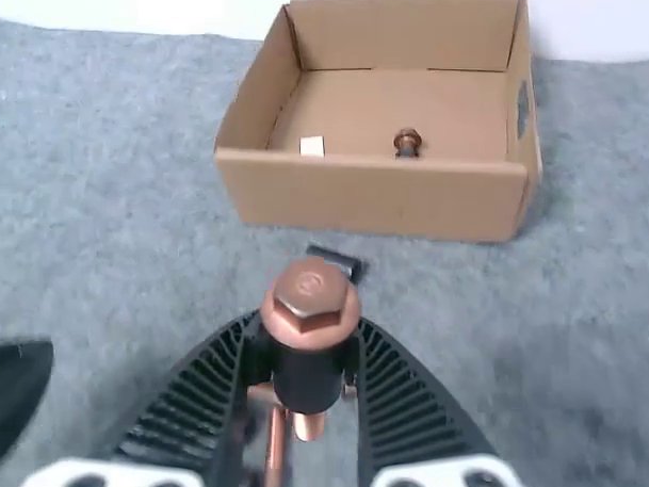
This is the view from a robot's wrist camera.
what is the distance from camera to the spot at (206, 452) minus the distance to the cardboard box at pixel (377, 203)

Around -216 mm

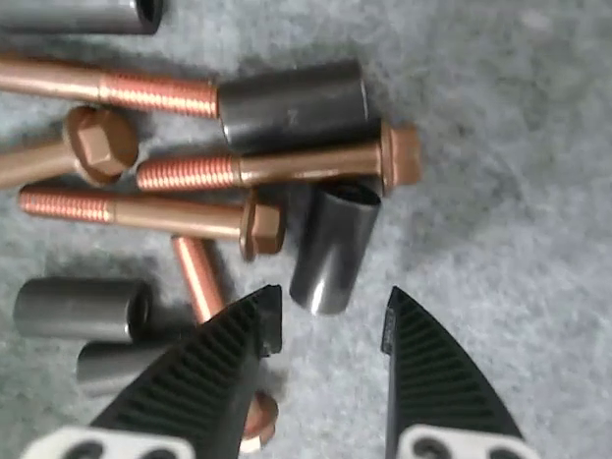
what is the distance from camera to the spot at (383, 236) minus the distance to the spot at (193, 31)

Around 21 mm

